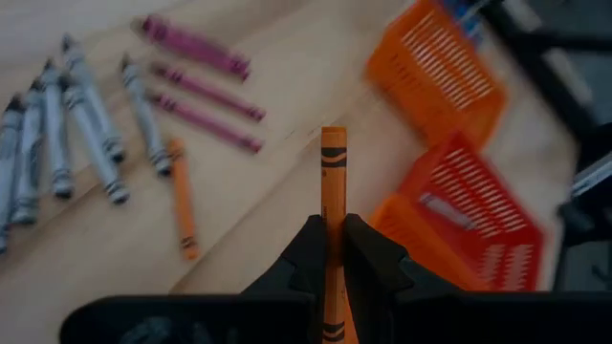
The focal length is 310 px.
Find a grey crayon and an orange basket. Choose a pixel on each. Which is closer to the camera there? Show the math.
Grey crayon: pixel (75, 101), depth ~ 19.7 cm
Orange basket: pixel (455, 87), depth ~ 38.4 cm
Compare the depths: 19.7 < 38.4
Closer to the camera: grey crayon
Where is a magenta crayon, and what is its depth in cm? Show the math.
Location: (226, 133)
Opposite edges: (147, 94), (260, 148)
Span in pixels = sqrt((260 - 147)**2 + (148 - 94)**2) = 125 px
Physical span ~ 9.1 cm
Distance = focal length * physical span / span in pixels = 310 * 9.1 / 125 = 22.6 cm
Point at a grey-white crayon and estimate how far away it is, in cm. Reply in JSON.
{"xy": [156, 149], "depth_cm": 21.3}
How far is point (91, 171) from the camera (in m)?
0.196
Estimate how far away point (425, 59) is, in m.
0.384
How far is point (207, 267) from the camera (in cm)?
21.3
